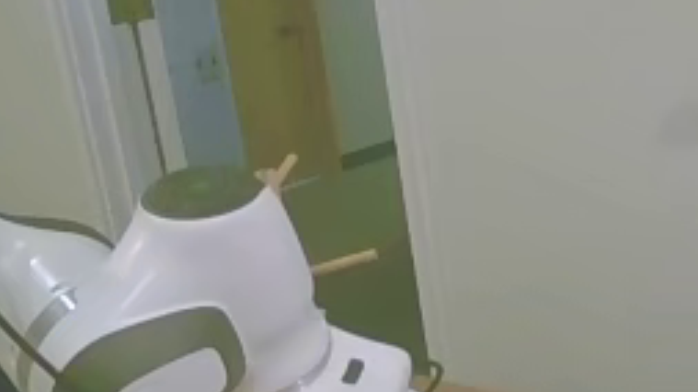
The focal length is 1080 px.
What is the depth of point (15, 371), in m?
0.62
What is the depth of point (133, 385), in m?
0.58
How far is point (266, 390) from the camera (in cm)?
66.0
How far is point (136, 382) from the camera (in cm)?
57.9
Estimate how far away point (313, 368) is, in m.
0.68
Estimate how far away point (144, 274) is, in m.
0.59
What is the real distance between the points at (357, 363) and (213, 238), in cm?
14.5
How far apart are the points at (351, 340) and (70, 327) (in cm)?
19.0
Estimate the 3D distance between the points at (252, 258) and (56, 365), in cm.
11.8
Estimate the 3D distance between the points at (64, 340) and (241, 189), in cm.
12.6
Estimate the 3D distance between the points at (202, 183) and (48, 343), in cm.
12.2
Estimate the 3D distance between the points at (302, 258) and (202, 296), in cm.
7.0
